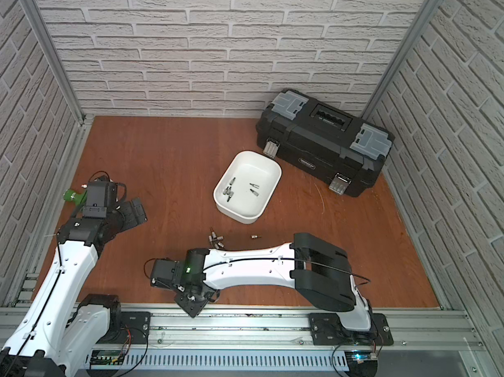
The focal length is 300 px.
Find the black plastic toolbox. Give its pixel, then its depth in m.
(296, 128), 0.961 m
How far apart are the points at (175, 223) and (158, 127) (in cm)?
41.6
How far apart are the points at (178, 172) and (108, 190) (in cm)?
43.6
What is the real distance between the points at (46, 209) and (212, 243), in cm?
58.3
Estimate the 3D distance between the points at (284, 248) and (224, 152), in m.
0.63
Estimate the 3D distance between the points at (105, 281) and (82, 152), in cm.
48.9
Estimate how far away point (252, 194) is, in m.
1.00
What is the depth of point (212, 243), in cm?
89.1
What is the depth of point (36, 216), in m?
0.97
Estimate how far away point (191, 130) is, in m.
1.19
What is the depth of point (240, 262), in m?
0.53
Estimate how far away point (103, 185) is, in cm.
61.7
